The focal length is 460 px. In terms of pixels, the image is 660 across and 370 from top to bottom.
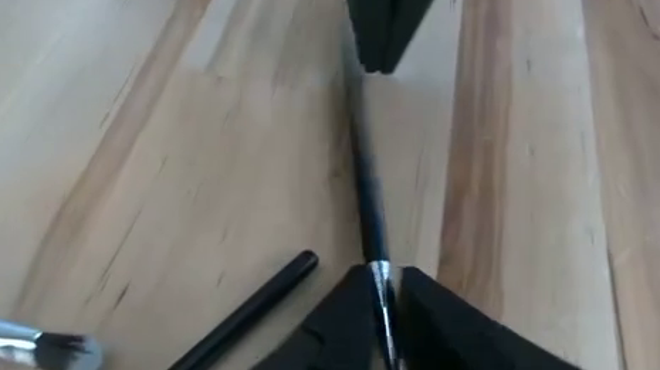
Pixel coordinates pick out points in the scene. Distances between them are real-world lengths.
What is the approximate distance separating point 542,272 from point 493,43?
65 mm

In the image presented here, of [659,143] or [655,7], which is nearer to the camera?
[659,143]

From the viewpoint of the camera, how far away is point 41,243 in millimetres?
91

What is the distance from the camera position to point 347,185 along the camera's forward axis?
0.10m

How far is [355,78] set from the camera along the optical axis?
0.373 feet

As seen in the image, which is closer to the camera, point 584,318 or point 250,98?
point 584,318

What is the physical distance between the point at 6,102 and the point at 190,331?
71 mm

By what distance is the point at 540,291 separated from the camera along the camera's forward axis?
0.09m

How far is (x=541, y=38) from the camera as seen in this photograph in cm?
12.6

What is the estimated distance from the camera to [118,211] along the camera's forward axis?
9.4cm

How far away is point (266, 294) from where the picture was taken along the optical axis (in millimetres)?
86

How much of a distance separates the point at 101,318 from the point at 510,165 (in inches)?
3.57

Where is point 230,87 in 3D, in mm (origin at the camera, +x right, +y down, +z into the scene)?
(-23, -23, 112)

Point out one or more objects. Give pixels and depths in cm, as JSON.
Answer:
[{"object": "black handle", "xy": [239, 311], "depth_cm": 8.5}, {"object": "bristled brush", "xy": [4, 339], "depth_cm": 8.0}, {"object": "silvery ferrule", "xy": [383, 309], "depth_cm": 8.7}]

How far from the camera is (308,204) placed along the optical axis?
0.317ft

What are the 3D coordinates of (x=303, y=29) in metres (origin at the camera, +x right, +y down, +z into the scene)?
(-0.007, -0.040, 0.121)

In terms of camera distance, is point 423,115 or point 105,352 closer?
point 105,352

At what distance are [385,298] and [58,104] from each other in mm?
86
